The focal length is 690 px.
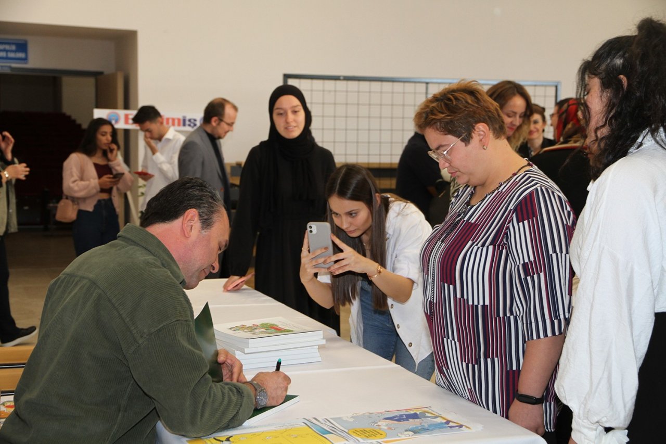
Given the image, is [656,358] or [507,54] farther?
[507,54]

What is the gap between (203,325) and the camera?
5.57 feet

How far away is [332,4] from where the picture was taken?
7582 millimetres

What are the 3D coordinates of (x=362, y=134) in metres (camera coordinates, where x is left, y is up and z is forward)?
(-0.33, 0.99, 7.80)

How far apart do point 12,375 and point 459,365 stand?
1297 millimetres

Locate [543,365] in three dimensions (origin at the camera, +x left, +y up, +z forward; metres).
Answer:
(-0.49, -0.33, 1.58)

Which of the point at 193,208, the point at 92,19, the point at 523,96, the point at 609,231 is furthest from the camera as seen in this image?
the point at 92,19

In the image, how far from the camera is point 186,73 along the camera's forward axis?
7289mm

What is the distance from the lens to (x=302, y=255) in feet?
8.07

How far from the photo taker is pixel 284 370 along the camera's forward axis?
76.8 inches

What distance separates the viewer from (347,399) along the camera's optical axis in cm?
169

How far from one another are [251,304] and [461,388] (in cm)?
127

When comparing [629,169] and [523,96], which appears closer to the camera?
[629,169]

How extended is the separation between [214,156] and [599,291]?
3.66 metres

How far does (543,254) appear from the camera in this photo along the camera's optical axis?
1.56 meters

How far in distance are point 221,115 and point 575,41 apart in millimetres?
5365

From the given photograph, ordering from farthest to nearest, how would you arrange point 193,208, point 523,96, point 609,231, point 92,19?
point 92,19
point 523,96
point 193,208
point 609,231

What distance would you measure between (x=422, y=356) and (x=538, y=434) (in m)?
0.93

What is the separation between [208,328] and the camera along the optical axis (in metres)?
1.72

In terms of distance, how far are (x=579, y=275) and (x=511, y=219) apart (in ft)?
1.10

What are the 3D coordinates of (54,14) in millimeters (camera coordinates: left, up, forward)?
(2800, 2085, 6922)

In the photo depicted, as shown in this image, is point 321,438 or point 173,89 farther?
point 173,89

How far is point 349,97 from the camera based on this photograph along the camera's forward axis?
304 inches
